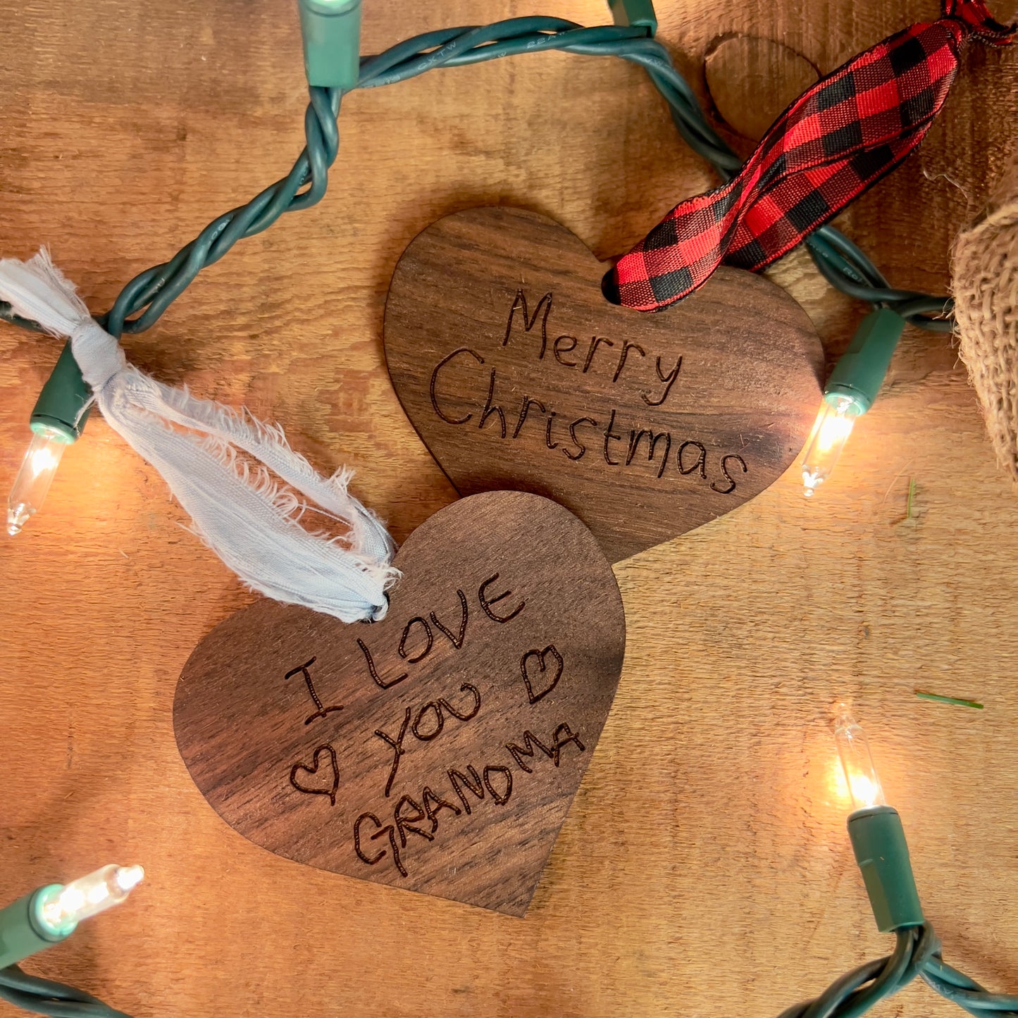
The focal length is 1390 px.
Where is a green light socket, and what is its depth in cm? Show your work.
Pixel: (885, 867)
Edges: (868, 807), (902, 926)
Span in pixels = √((902 - 868)² + (926 - 807)²) = 124 px
Actual span ≈ 2.3 cm
Depth = focal length × actual span / span in pixels = 1390 × 2.3 / 124 = 25.8 cm
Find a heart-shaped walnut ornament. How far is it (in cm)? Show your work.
Pixel: (418, 709)
Edges: (219, 812), (619, 601)
Span in pixels = √((619 - 219)² + (812 - 601)²) = 452 px
Actual span ≈ 8.6 cm
Depth = focal length × actual span / span in pixels = 1390 × 8.6 / 452 = 26.4 cm
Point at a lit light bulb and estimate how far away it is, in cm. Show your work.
Pixel: (34, 475)
Edges: (10, 535), (55, 427)
Span in pixels = √((55 - 10)² + (535 - 427)²) = 117 px
Actual span ≈ 2.2 cm
Depth = focal length × actual span / span in pixels = 1390 × 2.2 / 117 = 26.1 cm
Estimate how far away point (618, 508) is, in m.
0.275
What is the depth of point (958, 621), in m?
0.283
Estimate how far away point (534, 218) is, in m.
0.275
